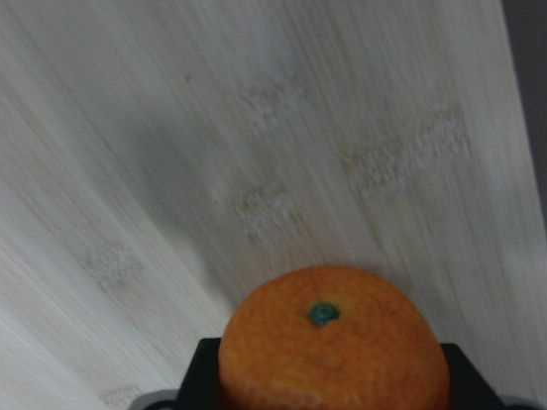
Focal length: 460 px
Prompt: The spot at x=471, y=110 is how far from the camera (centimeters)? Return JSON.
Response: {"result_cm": 13.0}

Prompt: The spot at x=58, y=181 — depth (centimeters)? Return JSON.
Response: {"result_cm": 13.9}

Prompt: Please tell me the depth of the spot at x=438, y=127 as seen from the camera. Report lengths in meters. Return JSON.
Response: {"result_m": 0.132}

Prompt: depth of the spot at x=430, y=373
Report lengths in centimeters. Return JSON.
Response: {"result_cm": 11.6}

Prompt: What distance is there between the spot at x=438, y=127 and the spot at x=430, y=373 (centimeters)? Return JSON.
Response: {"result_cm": 6.8}

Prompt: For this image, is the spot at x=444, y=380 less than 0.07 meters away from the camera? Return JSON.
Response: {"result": false}

